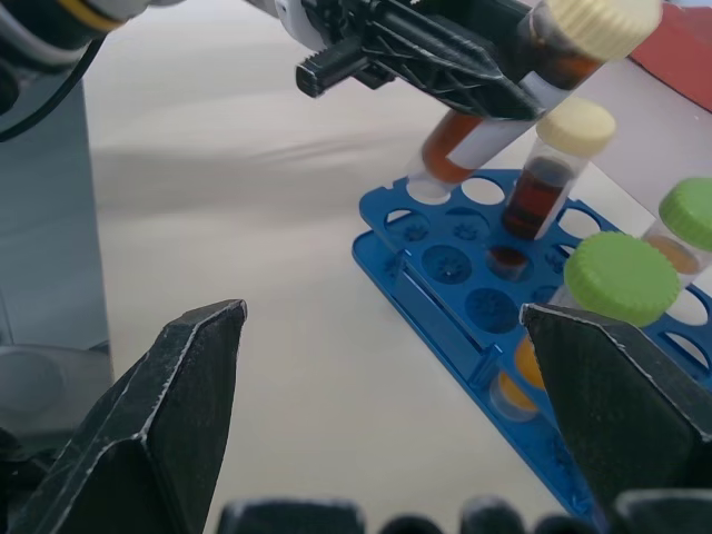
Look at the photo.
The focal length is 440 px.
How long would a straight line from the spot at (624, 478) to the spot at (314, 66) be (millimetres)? 159 millimetres.
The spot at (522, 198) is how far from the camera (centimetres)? 24.0 centimetres.
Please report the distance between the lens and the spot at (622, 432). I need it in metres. 0.069 metres.
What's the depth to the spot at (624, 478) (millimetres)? 69 millimetres.
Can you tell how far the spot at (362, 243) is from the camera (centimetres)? 29.7 centimetres.
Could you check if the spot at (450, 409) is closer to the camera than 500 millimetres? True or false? True.
